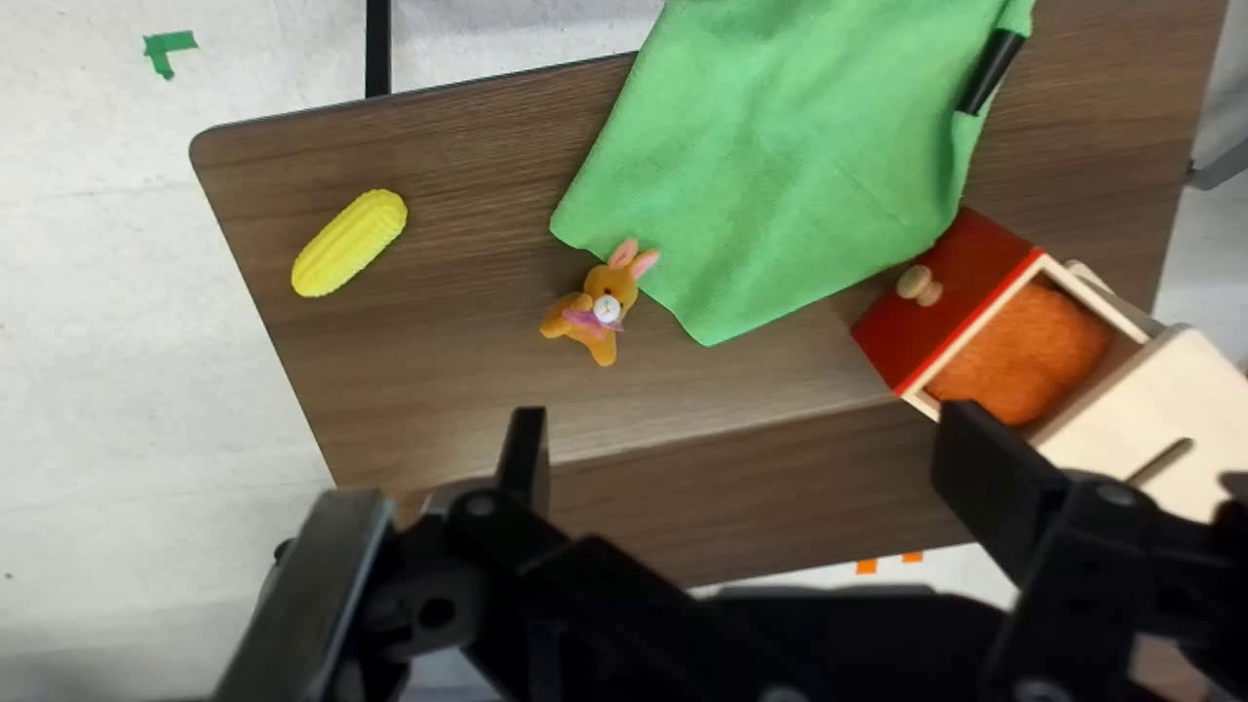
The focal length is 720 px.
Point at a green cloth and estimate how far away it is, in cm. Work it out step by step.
Position in the image: (781, 157)
Edge pixels: (639, 51), (953, 218)
Span in pixels = sqrt((953 - 639)**2 + (218 - 51)**2) = 356 px
True span ~ 21.6 cm
Distance from the camera = focal length * true span / span in pixels = 720 * 21.6 / 356 = 43.7 cm
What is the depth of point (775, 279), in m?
0.476
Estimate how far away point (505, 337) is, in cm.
50.5
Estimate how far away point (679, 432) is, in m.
0.549
